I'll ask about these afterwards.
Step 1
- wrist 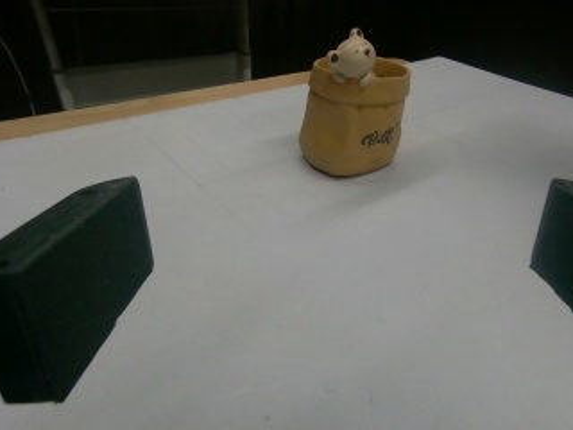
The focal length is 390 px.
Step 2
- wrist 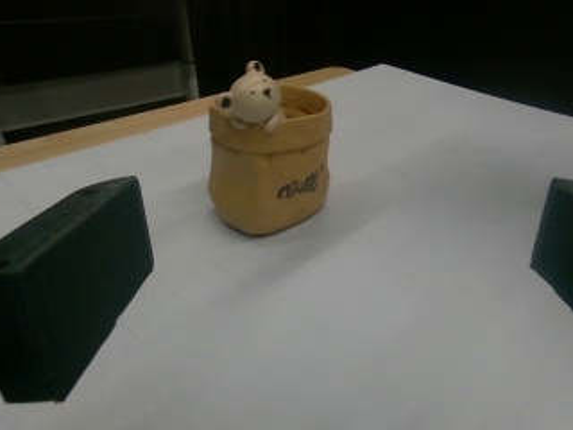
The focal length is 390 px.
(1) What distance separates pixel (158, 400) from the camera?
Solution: about 16.9 centimetres
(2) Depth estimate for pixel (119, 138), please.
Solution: about 37.9 centimetres
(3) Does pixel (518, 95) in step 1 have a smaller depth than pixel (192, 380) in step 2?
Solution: no
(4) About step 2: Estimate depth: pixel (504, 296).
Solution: about 21.4 centimetres
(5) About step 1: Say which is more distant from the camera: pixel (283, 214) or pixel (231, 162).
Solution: pixel (231, 162)
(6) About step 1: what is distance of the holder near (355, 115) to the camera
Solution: about 27.7 centimetres
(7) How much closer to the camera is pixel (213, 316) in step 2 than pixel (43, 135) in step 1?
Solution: 14.6 centimetres
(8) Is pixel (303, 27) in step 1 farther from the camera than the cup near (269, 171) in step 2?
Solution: yes
